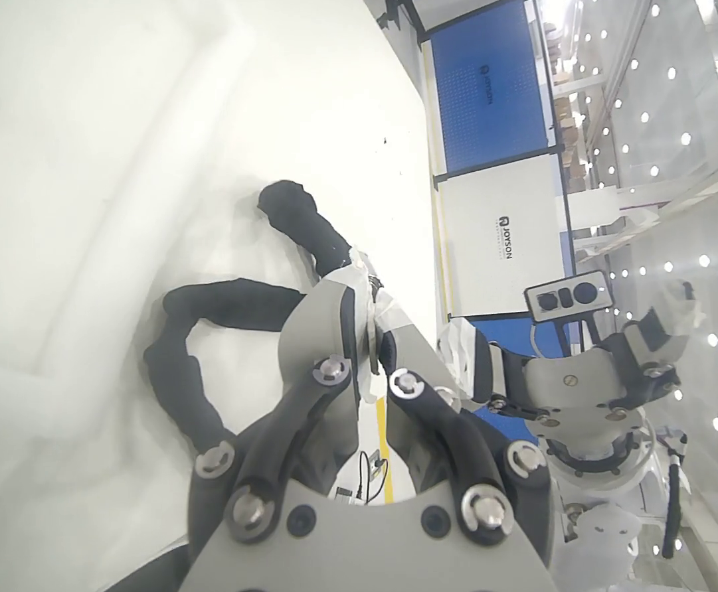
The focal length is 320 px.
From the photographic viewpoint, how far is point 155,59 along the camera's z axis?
0.589 feet

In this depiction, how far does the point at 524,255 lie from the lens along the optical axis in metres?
2.737

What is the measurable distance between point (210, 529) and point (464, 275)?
3.179 metres

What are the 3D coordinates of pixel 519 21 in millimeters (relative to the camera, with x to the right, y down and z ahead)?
(1425, -2461, 2666)

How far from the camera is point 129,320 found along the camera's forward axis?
0.513ft

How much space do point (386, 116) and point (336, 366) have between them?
542 mm

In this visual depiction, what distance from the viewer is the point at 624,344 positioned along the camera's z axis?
0.183m

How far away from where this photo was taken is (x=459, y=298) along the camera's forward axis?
308.8cm

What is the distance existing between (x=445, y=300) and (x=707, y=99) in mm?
4488

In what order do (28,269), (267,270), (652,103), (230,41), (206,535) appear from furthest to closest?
1. (652,103)
2. (267,270)
3. (230,41)
4. (28,269)
5. (206,535)

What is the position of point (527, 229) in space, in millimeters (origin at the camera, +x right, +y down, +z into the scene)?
(1478, -580, 2710)

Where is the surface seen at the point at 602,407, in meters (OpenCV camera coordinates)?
(0.154, 0.071, 0.188)

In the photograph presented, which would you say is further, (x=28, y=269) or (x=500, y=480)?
(x=28, y=269)

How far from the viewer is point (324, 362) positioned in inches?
3.63

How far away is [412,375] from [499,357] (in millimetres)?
156

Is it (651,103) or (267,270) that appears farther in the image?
(651,103)

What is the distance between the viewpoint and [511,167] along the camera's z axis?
108.79 inches

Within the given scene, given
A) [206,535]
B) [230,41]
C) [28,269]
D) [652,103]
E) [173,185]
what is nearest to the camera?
[206,535]

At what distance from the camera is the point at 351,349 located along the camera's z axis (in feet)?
0.341

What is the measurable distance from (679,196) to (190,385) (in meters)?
6.517

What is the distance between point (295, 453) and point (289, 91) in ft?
1.124

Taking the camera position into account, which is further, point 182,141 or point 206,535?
point 182,141

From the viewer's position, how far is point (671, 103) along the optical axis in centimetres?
410.5
